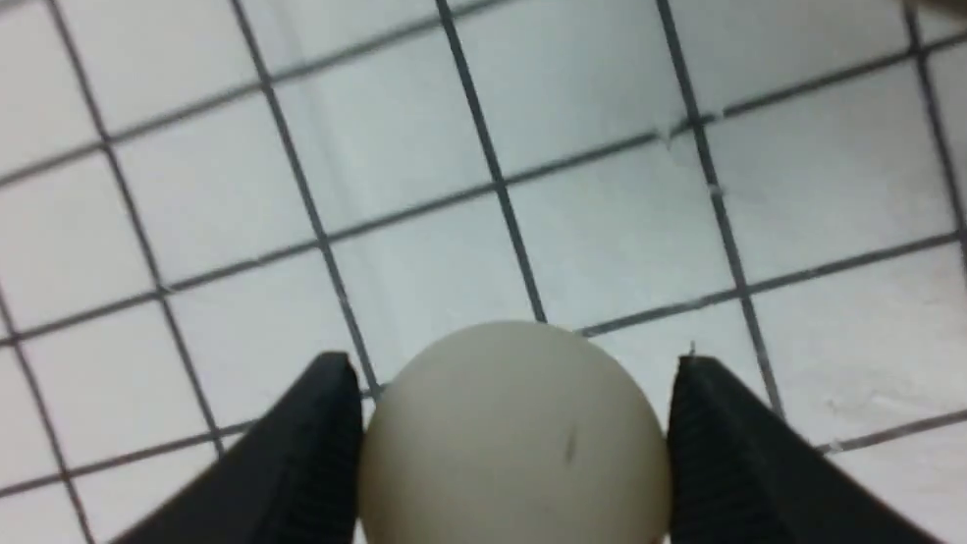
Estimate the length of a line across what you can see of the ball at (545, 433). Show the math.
Real size ≈ 3.5 cm
Endpoints: (367, 433), (662, 433)
Apparent size = 662 − 367 = 295 px
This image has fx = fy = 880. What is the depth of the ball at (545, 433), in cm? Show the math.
Depth = focal length × real size ÷ apparent size = 880 × 3.5 ÷ 295 = 10.4 cm
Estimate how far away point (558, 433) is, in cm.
9.9
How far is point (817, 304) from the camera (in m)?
0.18
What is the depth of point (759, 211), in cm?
18.2
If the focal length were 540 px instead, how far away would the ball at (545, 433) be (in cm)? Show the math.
Depth = focal length × real size ÷ apparent size = 540 × 3.5 ÷ 295 = 6.4 cm
